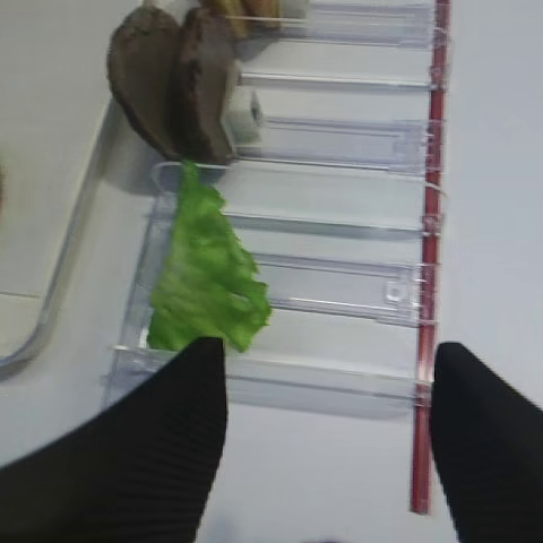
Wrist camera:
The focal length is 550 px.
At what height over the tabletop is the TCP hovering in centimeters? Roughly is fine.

Approximately 20 centimetres.

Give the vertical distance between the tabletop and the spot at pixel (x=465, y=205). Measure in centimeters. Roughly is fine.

Approximately 0 centimetres.

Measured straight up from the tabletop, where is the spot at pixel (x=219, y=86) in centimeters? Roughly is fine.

Approximately 6 centimetres.

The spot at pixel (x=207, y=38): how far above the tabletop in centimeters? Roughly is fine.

Approximately 8 centimetres.

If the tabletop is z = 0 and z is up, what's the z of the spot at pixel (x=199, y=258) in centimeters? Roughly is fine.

Approximately 7 centimetres.

